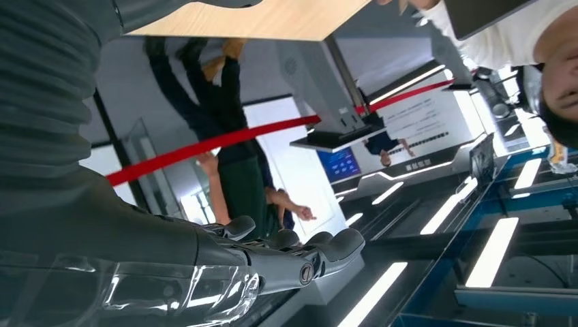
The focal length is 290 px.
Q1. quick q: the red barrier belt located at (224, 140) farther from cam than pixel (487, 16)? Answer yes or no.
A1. Yes

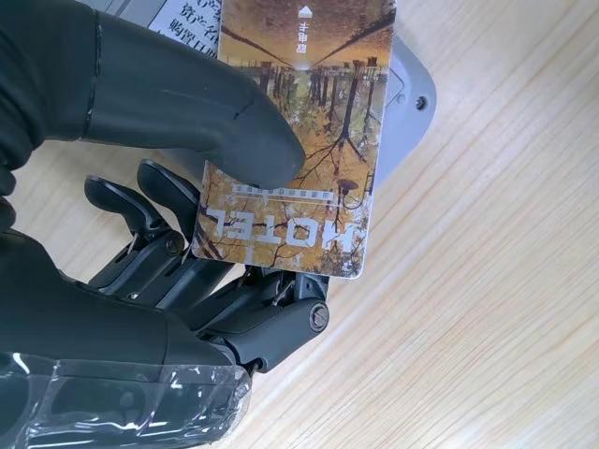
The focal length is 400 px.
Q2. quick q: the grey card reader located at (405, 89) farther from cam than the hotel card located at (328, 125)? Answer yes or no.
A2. Yes

